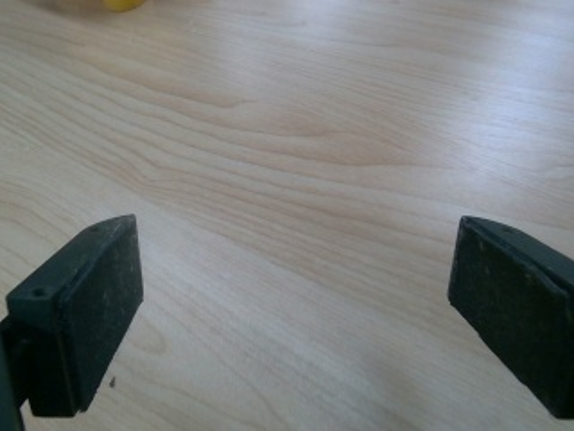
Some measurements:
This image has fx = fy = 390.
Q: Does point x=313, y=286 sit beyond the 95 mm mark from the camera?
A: yes
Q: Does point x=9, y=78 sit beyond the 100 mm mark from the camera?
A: yes
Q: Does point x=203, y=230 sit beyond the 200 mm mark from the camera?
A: no
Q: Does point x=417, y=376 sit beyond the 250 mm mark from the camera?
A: no
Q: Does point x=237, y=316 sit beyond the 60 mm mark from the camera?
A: yes
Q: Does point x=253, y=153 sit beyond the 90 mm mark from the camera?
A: yes
